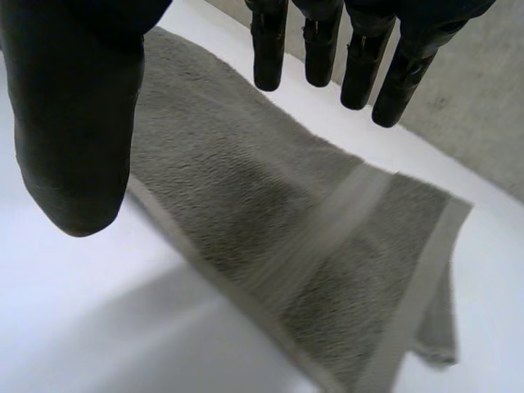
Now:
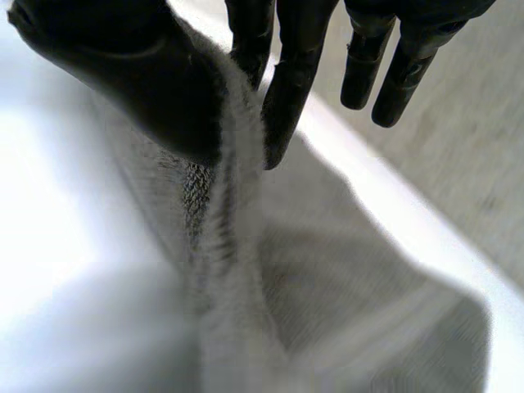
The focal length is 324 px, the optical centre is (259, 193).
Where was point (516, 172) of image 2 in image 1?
[462, 52]
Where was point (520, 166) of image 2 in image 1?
[465, 46]
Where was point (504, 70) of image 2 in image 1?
out of view
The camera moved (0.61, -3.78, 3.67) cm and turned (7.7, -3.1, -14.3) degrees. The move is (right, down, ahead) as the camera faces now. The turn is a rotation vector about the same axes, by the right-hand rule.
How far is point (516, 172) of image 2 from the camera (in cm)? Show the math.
Match in image 1: (462, 52)
Lens distortion: small
Without the rotation = (462, 52) rotated by (-7.7, 3.1, 14.3) degrees = (502, 152)
Disparity in y = 152 - 172 = -20 px
Pixels from centre = 152 - 193 = -41 px
Depth = (focal length · move down - pixels from centre · move ahead) / disparity = (324 · (-3.78) - (-41) · 3.67) / (-20) = (-1224.72 - (-150.47)) / (-20) = -1074.25 / (-20) = 53.7 cm
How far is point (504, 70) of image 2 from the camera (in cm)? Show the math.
Match in image 1: out of view, so can't triangulate
Depth by eye ≈ 52.9 cm
